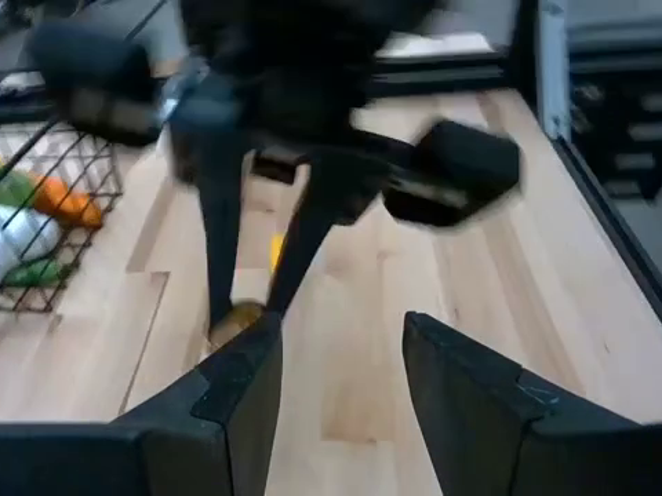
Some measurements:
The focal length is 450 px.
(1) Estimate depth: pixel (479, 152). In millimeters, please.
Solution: about 173 mm
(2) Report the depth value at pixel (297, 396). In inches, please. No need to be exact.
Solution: about 11 in
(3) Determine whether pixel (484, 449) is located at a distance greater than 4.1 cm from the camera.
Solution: yes
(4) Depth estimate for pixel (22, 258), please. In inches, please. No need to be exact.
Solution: about 14 in
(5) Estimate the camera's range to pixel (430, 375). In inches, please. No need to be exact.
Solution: about 3 in
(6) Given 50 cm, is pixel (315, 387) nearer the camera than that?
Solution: yes
